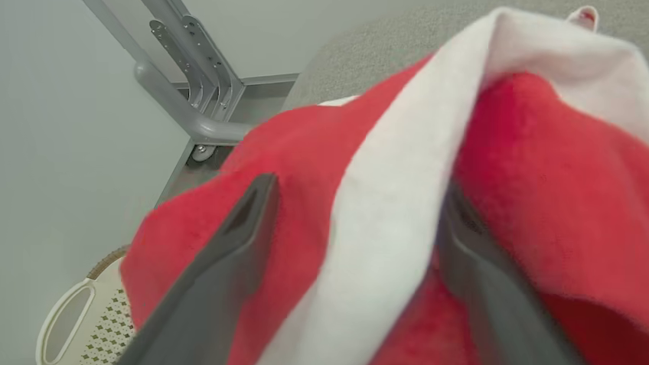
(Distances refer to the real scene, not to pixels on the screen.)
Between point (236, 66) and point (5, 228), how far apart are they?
48.0 cm

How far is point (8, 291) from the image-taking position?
1.474 feet

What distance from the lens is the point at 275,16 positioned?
646 mm

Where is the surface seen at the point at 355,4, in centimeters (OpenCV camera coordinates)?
(5.1, -28.9, 58.9)

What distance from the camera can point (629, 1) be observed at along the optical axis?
21.5cm

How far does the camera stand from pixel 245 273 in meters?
0.08

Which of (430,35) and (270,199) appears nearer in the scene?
(270,199)

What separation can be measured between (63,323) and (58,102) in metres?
0.29

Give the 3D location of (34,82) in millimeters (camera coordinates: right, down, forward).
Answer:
(-367, -127, 471)

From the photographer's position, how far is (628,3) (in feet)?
0.70

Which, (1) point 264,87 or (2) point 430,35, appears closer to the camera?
(2) point 430,35

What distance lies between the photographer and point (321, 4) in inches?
23.83

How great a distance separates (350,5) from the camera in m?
0.59

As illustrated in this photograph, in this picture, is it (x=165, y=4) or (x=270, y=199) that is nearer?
(x=270, y=199)

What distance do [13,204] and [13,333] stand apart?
0.15 m

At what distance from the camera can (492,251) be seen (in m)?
0.07

